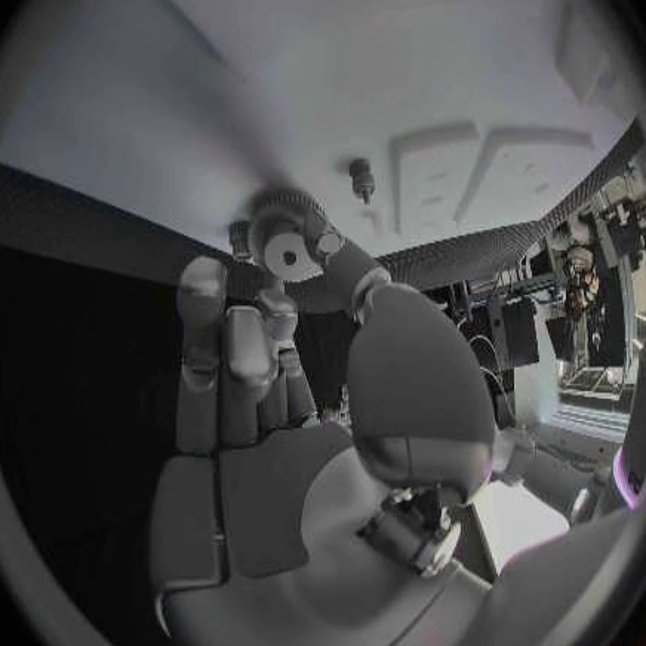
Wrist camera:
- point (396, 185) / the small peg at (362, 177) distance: 36 mm
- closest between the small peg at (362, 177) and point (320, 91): point (320, 91)
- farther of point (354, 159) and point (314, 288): point (314, 288)
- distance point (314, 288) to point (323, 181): 257 mm
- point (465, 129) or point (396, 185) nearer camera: point (465, 129)
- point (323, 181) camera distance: 114 mm
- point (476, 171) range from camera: 99 mm
